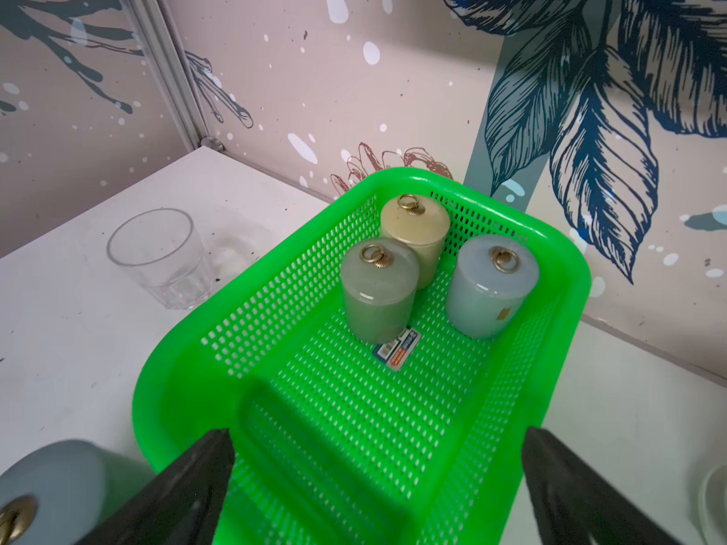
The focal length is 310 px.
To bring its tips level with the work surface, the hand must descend nine inches.
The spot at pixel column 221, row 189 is zero inches above the work surface.
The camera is thirteen inches above the work surface.
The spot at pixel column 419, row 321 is zero inches above the work surface.
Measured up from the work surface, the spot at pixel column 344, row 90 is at six inches.
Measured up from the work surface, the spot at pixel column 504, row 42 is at nine inches.
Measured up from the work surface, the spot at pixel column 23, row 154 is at three inches.
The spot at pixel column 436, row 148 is four inches above the work surface.
